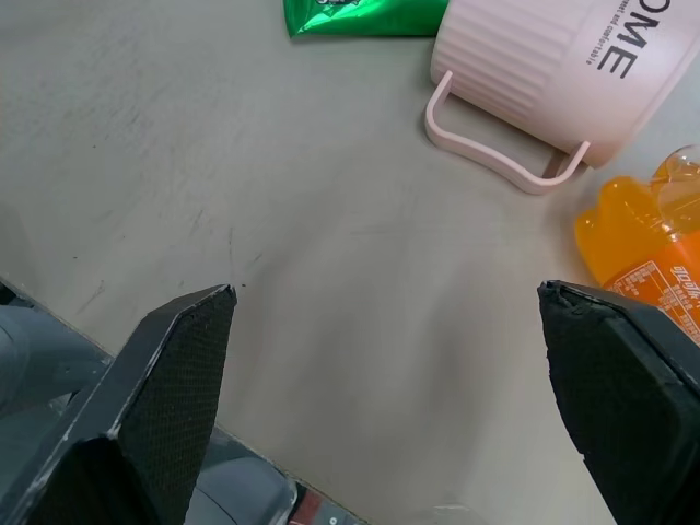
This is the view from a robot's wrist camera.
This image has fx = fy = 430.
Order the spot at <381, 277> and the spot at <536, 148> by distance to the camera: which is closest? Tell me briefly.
Closer: the spot at <381, 277>
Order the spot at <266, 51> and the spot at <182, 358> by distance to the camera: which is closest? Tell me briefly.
Closer: the spot at <182, 358>
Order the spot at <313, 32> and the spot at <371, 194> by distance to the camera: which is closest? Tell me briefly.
Closer: the spot at <371, 194>
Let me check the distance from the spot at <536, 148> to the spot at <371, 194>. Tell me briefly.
That's roughly 8.5 cm.
